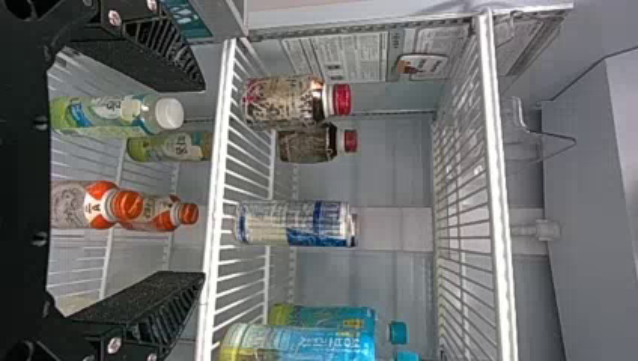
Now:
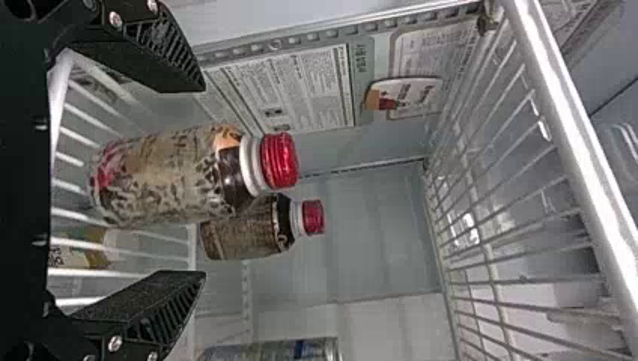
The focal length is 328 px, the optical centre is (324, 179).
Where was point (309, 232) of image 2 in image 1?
[347, 150]
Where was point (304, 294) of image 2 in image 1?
[334, 198]
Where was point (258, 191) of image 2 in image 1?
[328, 115]
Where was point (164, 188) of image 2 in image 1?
[282, 107]
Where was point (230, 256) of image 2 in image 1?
[295, 159]
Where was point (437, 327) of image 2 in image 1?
[423, 229]
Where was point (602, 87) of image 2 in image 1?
[564, 73]
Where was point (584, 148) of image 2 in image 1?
[491, 107]
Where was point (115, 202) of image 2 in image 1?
[255, 111]
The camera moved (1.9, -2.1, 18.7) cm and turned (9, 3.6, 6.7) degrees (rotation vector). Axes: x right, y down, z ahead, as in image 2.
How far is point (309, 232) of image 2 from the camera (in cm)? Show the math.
In image 1: (347, 150)
Lens distortion: small
With the camera's turn undone = (347, 150) rotated by (-9, -3.6, -6.7) degrees = (326, 200)
Disparity in y = 200 - 232 = -32 px
Pixels from centre = 200 - 179 = 21 px
Depth = (focal length · move down - pixels from centre · move ahead) / disparity = (328 · (-2.1) - 21 · 18.7) / (-32) = (-688.8 - 392.7) / (-32) = -1081.5 / (-32) = 33.8 cm
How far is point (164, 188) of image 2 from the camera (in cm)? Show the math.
In image 1: (282, 107)
Lens distortion: small
With the camera's turn undone = (282, 107) rotated by (-9, -3.6, -6.7) degrees = (257, 166)
Disparity in x = 257 - 164 = 93 px
Pixels from centre = 257 - 324 = -67 px
Depth = (focal length · move right - pixels from centre · move ahead) / disparity = (328 · 1.9 - (-67) · 18.7) / 93 = (623.2 - (-1252.9)) / 93 = 1876.1 / 93 = 20.2 cm
